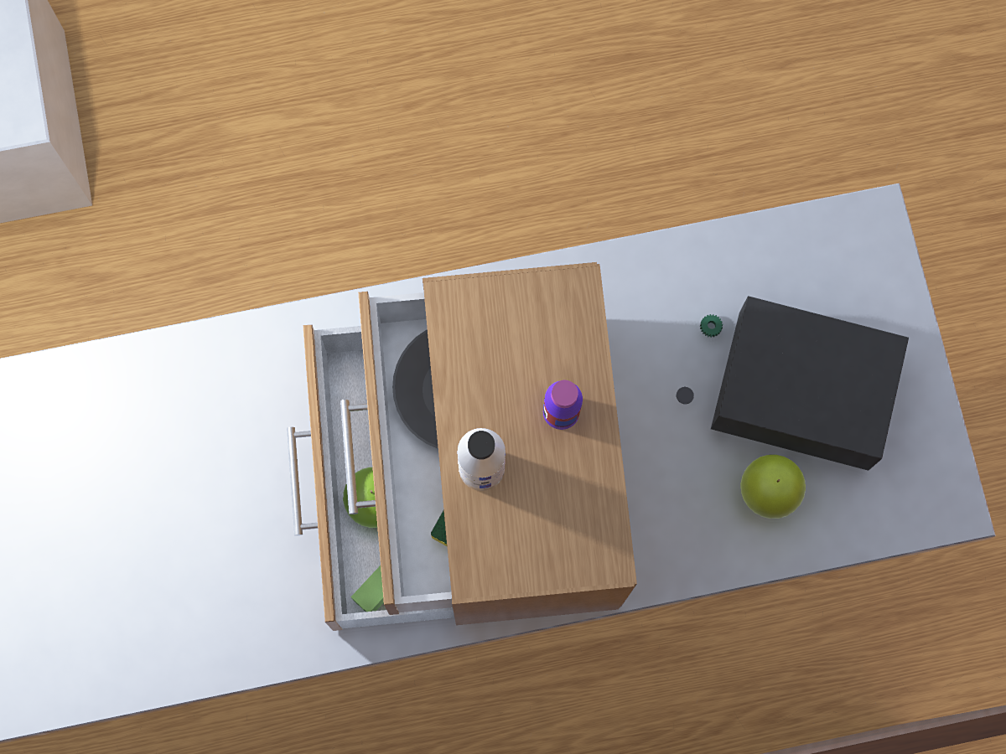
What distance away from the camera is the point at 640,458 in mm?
2345

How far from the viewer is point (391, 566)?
2.082 metres

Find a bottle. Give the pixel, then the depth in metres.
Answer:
[481, 459], 1.946 metres

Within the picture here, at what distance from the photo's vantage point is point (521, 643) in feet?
10.257

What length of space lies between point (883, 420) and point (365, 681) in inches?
47.62

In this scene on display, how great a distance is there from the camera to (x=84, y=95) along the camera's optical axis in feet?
11.027

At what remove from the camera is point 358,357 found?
236.6 cm

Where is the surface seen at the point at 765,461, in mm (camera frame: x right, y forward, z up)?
(339, 2279, -109)

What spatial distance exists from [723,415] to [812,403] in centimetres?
11.6

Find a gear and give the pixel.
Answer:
(708, 330)

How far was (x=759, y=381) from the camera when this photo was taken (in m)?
2.284

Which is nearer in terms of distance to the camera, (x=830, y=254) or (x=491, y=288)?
(x=491, y=288)

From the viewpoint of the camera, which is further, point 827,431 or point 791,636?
point 791,636

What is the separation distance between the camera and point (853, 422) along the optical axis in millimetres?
2273

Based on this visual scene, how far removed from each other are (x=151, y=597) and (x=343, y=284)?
3.591 feet

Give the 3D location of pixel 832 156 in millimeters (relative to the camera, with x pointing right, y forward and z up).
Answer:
(625, 3344, 418)

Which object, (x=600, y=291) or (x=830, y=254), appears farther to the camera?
(x=830, y=254)

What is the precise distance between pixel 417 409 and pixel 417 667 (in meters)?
1.020

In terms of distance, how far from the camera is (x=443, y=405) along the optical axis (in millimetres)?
2098
